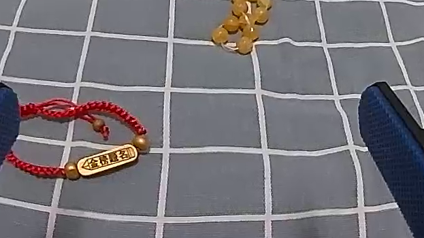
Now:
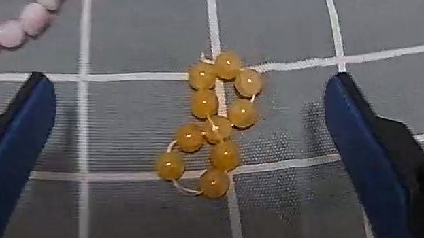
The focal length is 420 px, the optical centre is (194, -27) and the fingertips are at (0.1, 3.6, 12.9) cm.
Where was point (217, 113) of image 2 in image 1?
[246, 13]
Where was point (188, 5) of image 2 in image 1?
out of view
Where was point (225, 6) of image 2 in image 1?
out of view
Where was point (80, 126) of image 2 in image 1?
[170, 16]
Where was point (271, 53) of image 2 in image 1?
out of view
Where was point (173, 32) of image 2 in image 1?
out of view
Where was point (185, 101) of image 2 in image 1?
[229, 8]
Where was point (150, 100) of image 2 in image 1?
[209, 8]
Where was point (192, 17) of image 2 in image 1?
out of view
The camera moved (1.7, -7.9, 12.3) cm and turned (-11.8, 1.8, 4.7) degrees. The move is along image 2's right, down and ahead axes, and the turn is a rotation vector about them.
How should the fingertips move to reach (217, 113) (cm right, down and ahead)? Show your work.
In image 1: (246, 13)
Lens distortion: small
Without the rotation = (246, 13) rotated by (11.8, -1.8, -4.7) degrees = (232, -78)
Shift in y = -78 - 113 = -191 px
Pixels from centre = -78 - (-27) = -51 px
Depth = (focal length × move down - pixels from centre × move ahead) / shift = (420 × (-7.9) - (-51) × 12.3) / (-191) = (-3318 - (-627.3)) / (-191) = -2690.7 / (-191) = 14.1 cm
Right of the camera ≈ 0.8 cm
Down from the camera ≈ 4.9 cm
Offset = (right, down, depth) - fingertips = (0.8, 4.9, 14.1) - (0.1, 3.6, 12.9) = (0.7, 1.3, 1.2) cm
If I closed now, would that point be between the fingertips? maybe
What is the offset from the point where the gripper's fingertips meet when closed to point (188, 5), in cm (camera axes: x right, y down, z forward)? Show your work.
In image 1: out of view, so can't triangulate
Estimated depth ≈ 16.3 cm
Right of the camera = (x - centre x) × depth / focal length = (188 - 194) × 16.3 / 420 = -0.2 cm
Down from the camera = (y - centre y) × depth / focal length = (5 - (-27)) × 16.3 / 420 = 1.2 cm
Offset = (right, down, depth) - fingertips = (-0.2, 1.2, 16.3) - (0.1, 3.6, 12.9) = (-0.3, -2.4, 3.4) cm
If I closed now, would that point be between the fingertips? no
